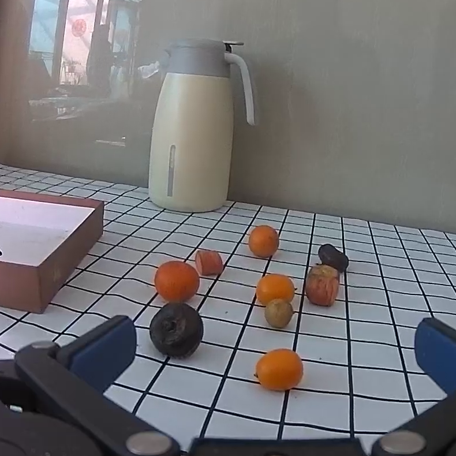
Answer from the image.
If the picture loses rows of pixels from its top, does the dark round fruit located at (176, 329) outlast the cream thermos jug?
=> yes
If the arm was aimed at the orange kumquat but stopped at the dark round fruit located at (176, 329), on which side of its target did it miss, left or right?
=> left
Moving the center of a region of interest from the cream thermos jug over to the orange kumquat, is the horizontal move to the left or right?
=> right
Scanning upward from the bottom edge of the image, which of the dark round fruit located at (176, 329) or the cream thermos jug do you hit last?
=> the cream thermos jug
